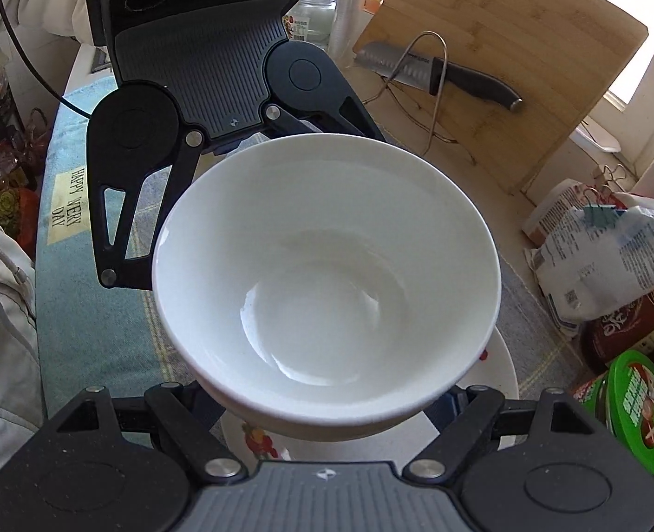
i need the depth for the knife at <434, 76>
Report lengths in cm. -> 33.9cm
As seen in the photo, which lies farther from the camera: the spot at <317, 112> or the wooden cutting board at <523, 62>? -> the wooden cutting board at <523, 62>
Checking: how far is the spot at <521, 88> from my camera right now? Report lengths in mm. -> 270mm
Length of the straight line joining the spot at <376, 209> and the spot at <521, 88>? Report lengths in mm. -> 269mm
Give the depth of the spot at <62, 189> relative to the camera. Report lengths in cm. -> 29.4cm
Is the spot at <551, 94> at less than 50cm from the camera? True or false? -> true
